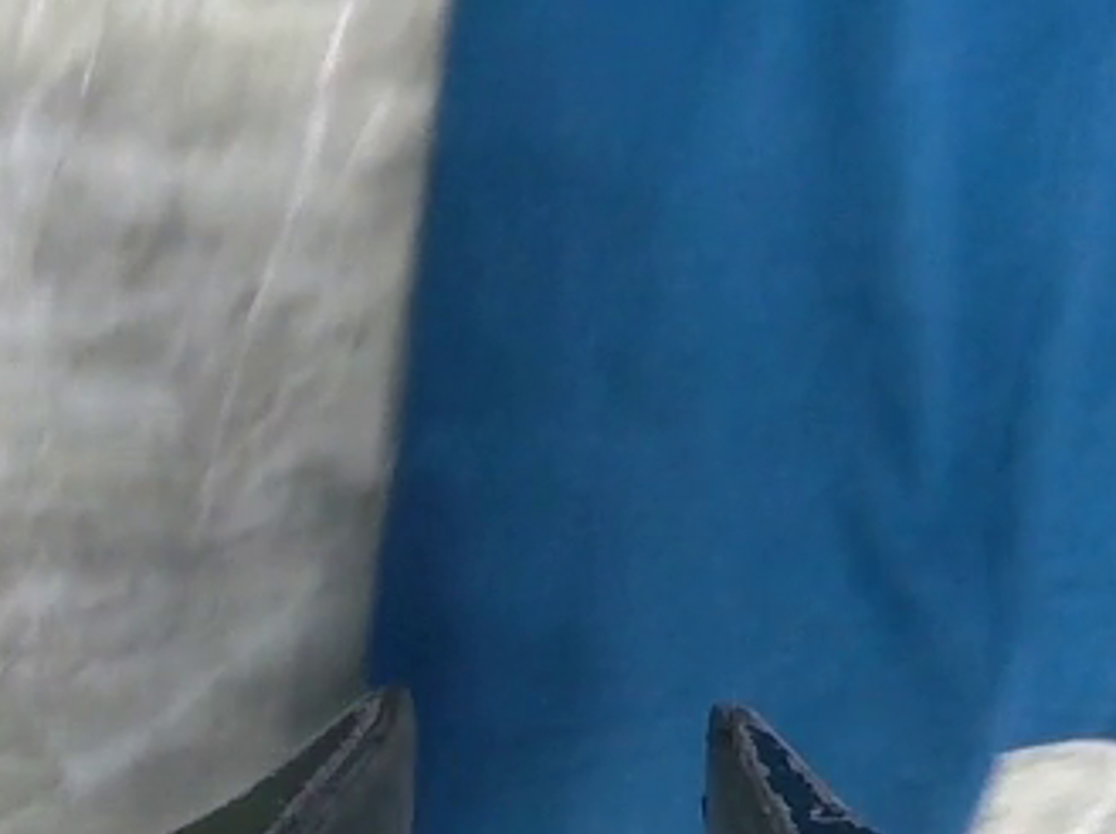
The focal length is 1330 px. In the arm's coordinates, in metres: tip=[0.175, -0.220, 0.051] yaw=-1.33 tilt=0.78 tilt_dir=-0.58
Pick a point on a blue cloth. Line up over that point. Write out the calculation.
Blue cloth: pixel (920, 113)
Where the gripper would land: (390, 608)
Error right in the image ≈ 0.080 m
Error up in the image ≈ 0.062 m
Image right, in the arm's axes = (cos(yaw), sin(yaw)) = (cos(-1.33), sin(-1.33)) = (0.238, -0.971)
Image up, in the arm's axes = (-sin(yaw), cos(yaw)) = (0.971, 0.238)
Move = error right × image right + error up × image up = 0.080 × (0.238, -0.971) + 0.062 × (0.971, 0.238) = (0.079, -0.063) m
New position = tip + move = (0.175, -0.220) + (0.079, -0.063) = (0.254, -0.283) m
Distance to move = √(0.079² + (-0.063)²) = 0.101 m
Lined up before the move (within 0.02 m)? 0.101 ≥ 0.02, so no
